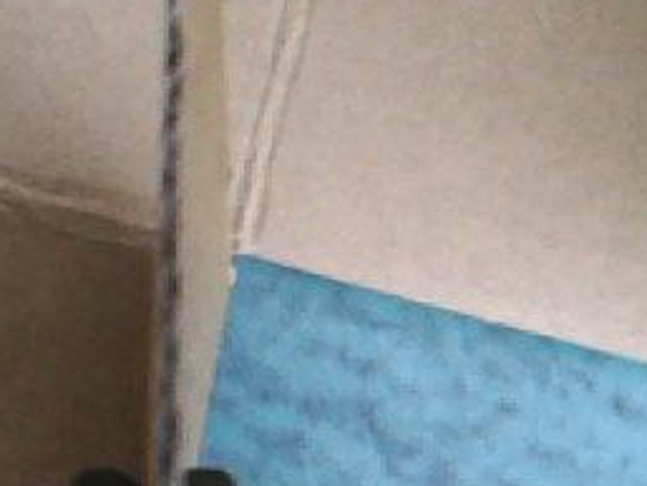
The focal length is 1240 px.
Work out how far the spot at pixel 381,142 is from the camera's viewpoint. Answer: The distance from the camera to the spot at pixel 381,142 is 19.2 cm.
For this image, determine the depth of the spot at pixel 371,157. Answer: The spot at pixel 371,157 has a depth from the camera of 19.1 cm.
how far between the spot at pixel 529,185 and the spot at pixel 371,419 Answer: The spot at pixel 371,419 lies at a distance from the spot at pixel 529,185 of about 4.4 cm.
Depth of the spot at pixel 371,419 from the viewer? Answer: The estimated depth of the spot at pixel 371,419 from the camera is 18.9 cm.
What's the depth to the spot at pixel 346,96? Answer: The range from the camera to the spot at pixel 346,96 is 19.0 cm.
